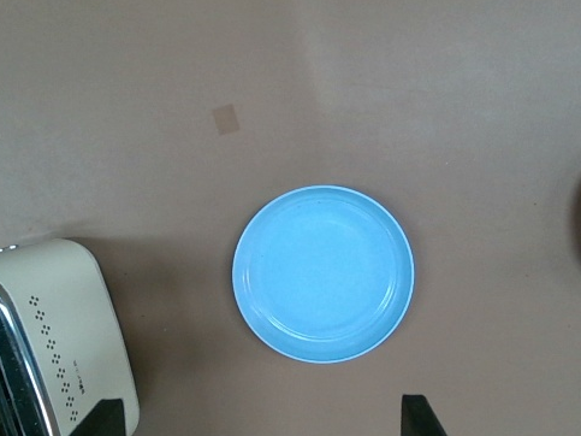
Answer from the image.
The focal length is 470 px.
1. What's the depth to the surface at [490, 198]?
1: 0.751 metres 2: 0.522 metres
2: 0.522 metres
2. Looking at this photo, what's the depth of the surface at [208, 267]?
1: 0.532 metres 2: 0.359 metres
1: 0.532 metres
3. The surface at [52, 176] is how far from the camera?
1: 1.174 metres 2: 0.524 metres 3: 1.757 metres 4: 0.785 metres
2: 0.524 metres
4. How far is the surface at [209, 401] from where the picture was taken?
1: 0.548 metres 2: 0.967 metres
1: 0.548 metres
